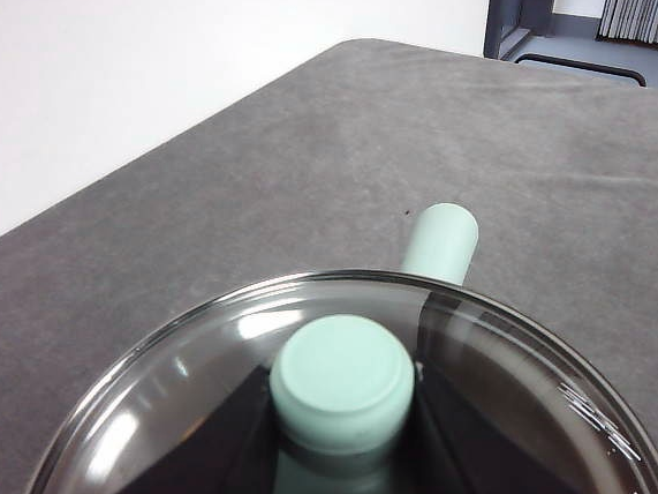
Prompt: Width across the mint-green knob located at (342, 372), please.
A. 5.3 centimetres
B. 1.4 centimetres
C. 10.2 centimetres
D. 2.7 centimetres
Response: D.

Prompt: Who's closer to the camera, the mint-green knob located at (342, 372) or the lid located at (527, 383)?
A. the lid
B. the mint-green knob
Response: B.

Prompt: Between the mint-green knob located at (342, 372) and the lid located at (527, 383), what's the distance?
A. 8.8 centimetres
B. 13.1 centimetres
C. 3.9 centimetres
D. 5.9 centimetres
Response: A.

